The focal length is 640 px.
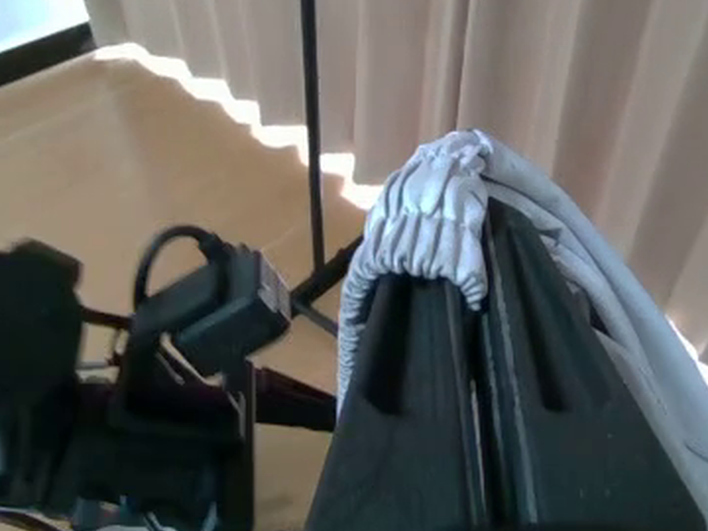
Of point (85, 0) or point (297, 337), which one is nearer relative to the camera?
point (297, 337)

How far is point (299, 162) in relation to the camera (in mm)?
1582

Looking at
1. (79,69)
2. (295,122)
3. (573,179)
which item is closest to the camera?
(573,179)

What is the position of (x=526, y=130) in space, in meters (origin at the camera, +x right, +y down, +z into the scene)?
(0.307, -0.239, 1.102)

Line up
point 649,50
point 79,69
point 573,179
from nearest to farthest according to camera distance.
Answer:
point 649,50, point 573,179, point 79,69

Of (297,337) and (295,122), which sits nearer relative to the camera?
(297,337)

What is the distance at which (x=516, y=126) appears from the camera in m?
1.116

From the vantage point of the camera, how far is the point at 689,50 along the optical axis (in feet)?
2.674

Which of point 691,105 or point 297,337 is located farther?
point 297,337

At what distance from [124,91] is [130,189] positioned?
45.1cm

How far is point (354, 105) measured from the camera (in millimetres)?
1352

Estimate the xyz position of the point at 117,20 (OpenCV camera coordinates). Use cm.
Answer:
(-65.5, -68.3, 181.3)

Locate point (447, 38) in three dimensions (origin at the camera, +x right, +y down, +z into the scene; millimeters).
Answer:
(162, -391, 1074)

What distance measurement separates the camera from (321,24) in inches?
50.04

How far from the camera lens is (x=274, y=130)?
1647 millimetres

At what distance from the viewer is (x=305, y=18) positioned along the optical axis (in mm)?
996

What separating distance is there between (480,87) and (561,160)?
19.4cm

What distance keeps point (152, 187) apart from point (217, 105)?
33.5cm

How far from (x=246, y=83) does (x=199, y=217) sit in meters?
0.372

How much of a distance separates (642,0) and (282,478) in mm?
895

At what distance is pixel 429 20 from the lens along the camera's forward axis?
1094mm

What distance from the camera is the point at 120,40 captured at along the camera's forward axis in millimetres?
1868

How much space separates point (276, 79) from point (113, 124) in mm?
511
